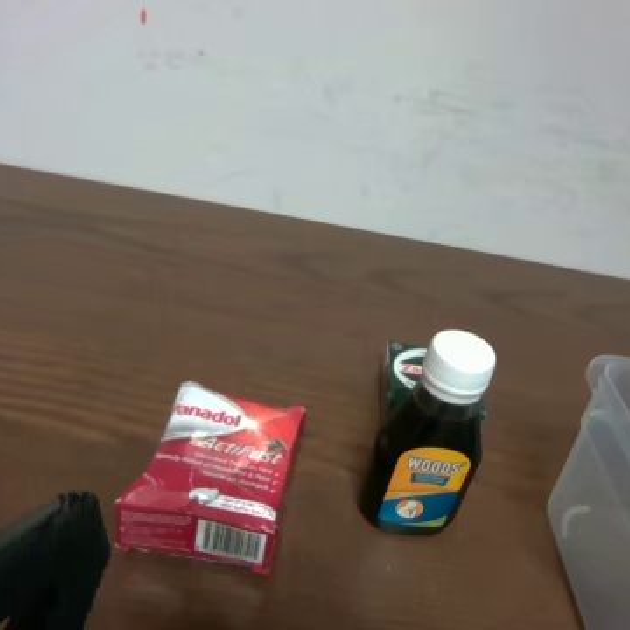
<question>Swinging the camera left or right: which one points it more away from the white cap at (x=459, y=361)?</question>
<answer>left</answer>
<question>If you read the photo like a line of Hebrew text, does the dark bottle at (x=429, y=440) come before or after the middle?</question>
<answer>before</answer>
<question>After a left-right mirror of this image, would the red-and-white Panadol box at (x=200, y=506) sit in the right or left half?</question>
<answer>right</answer>
